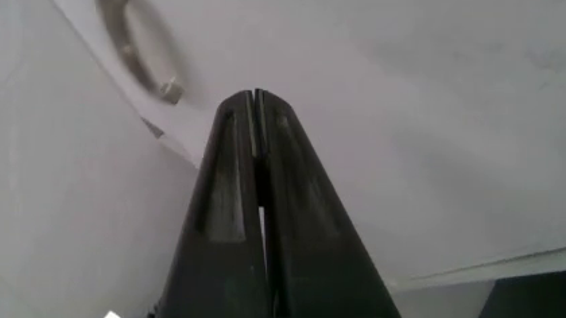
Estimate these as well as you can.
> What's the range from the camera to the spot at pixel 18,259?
92.1 centimeters
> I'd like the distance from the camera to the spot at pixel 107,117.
99.2 centimeters
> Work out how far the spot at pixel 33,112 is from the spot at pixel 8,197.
21.4 centimeters
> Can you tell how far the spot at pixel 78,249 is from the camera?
91.7 centimeters
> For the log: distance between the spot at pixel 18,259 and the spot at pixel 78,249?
14.8 centimeters
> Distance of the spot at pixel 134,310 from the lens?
87.9 centimeters
